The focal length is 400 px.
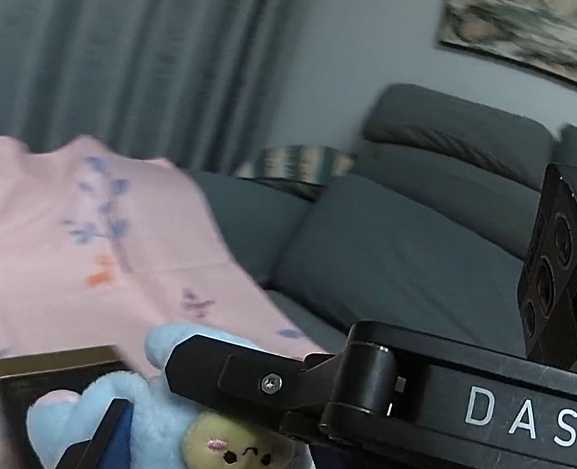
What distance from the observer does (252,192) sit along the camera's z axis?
3.385 ft

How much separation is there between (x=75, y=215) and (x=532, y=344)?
0.648 meters

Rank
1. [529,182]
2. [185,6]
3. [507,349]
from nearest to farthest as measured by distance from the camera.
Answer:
[507,349]
[529,182]
[185,6]

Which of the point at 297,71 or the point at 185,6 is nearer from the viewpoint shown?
the point at 185,6

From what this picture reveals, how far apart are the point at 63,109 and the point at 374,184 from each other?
2.863 feet

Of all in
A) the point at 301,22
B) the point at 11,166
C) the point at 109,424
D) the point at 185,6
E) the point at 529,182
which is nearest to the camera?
the point at 109,424

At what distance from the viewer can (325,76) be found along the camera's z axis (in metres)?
1.484

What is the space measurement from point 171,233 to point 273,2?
111.5cm

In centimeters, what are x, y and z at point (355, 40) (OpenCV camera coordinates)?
(28.1, -75.7, 141.1)

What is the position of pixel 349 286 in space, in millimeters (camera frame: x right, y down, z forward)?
(132, 110, 851)

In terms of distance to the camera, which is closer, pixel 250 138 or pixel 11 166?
pixel 11 166

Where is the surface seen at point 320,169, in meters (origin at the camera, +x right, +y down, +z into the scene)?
(0.099, -0.194, 1.183)

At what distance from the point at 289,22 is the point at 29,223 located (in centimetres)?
132.1

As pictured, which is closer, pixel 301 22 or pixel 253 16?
pixel 253 16

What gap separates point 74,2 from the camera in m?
0.851

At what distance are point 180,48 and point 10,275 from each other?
0.960 m

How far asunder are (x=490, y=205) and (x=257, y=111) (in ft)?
3.080

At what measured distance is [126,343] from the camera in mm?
480

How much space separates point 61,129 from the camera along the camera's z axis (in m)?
0.971

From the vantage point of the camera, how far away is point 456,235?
871mm

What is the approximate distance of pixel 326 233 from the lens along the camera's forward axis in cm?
94.9

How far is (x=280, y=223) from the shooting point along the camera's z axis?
40.43 inches

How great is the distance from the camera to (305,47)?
1530 millimetres
